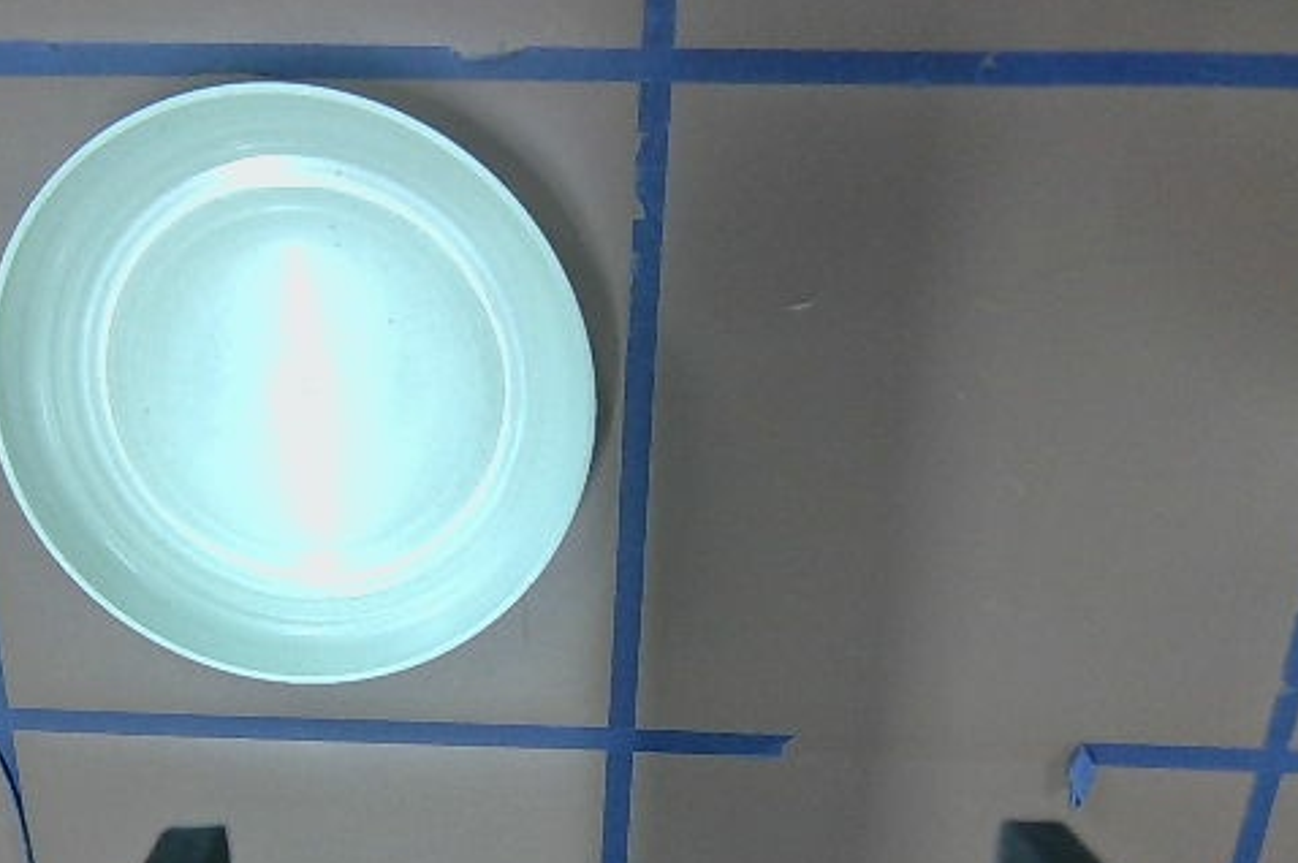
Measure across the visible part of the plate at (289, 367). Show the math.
Real size ≈ 19.5 cm
Edge pixels: (289, 85), (289, 679)
Apparent size = 679 - 85 = 594 px
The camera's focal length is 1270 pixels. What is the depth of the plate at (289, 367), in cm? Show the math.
Depth = focal length · real size / apparent size = 1270 · 19.5 / 594 = 41.7 cm
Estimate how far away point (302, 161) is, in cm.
39.1
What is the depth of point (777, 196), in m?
0.400
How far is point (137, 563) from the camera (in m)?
0.438
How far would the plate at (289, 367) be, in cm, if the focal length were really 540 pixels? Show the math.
Depth = focal length · real size / apparent size = 540 · 19.5 / 594 = 17.7 cm
